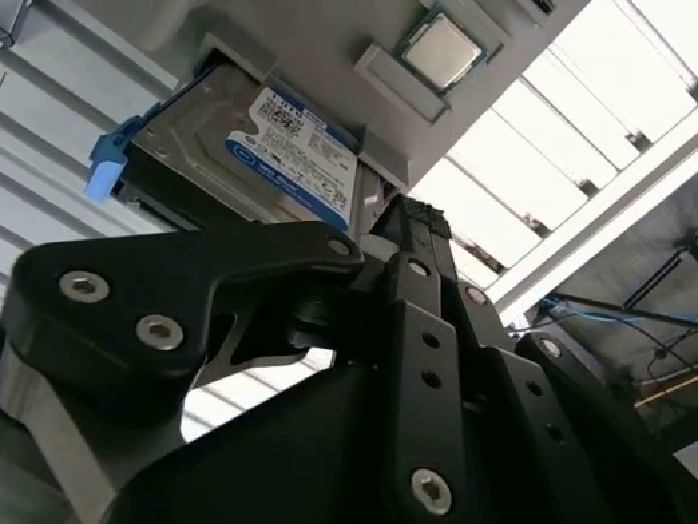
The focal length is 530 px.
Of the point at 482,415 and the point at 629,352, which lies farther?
the point at 629,352

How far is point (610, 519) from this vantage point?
6.8 centimetres

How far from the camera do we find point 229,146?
7.97 inches

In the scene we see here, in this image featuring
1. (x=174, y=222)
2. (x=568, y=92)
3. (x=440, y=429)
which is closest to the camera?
(x=440, y=429)

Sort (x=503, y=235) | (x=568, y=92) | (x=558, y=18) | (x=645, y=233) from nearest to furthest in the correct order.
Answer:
1. (x=558, y=18)
2. (x=568, y=92)
3. (x=503, y=235)
4. (x=645, y=233)

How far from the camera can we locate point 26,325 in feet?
0.231

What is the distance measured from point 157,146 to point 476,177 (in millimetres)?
214

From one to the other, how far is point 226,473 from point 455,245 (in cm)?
31.4

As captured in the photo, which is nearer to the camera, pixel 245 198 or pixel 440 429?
pixel 440 429

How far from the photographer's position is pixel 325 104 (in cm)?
30.3

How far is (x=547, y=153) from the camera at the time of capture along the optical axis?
0.321 m

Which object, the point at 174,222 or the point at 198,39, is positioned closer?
the point at 174,222

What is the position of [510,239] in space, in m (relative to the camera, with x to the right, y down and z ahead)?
(0.109, -0.015, 0.355)

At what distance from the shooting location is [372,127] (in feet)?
1.012

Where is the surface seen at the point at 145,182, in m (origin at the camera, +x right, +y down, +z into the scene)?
(-0.066, -0.026, 0.175)

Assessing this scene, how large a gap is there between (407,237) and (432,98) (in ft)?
0.574

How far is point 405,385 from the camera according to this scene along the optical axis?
0.079 meters

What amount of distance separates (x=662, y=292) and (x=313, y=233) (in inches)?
58.68

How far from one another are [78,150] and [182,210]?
0.205 m

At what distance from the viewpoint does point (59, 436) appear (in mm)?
71

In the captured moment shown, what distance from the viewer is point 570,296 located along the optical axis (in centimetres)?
135.2

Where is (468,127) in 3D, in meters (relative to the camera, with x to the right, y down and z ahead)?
(0.070, -0.079, 0.308)

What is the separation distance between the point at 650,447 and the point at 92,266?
0.098 metres
